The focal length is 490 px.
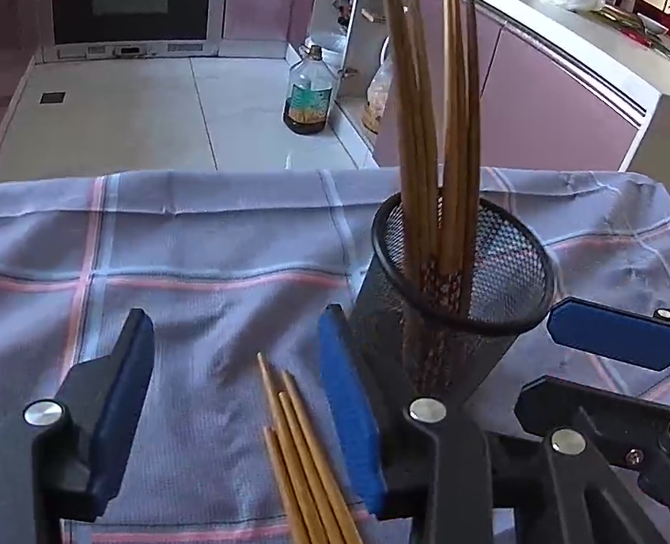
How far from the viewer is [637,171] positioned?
69.9 cm

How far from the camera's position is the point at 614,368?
308 mm

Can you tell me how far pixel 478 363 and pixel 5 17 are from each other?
1.919 metres

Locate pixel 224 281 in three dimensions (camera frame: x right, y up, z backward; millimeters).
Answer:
(-67, -6, -290)

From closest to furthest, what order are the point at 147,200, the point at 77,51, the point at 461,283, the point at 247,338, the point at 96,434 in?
1. the point at 96,434
2. the point at 461,283
3. the point at 247,338
4. the point at 147,200
5. the point at 77,51

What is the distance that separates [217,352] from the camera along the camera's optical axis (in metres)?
0.252

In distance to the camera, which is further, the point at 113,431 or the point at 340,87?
the point at 340,87

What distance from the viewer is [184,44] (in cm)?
211.5

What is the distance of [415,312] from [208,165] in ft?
4.977

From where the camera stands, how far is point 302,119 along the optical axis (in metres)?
1.796

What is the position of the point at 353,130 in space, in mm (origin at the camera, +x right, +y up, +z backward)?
(79, 520, -1755)

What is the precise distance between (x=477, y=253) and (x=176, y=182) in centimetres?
21.2

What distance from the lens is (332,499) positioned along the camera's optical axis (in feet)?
0.691

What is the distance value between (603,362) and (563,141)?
651mm

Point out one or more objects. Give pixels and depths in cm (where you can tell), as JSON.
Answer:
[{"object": "loose chopsticks", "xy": [322, 538], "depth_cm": 19.6}, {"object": "black mesh cup", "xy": [452, 317]}]

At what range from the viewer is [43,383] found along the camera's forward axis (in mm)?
209

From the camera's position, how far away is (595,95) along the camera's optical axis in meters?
0.736

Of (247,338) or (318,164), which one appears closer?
(247,338)
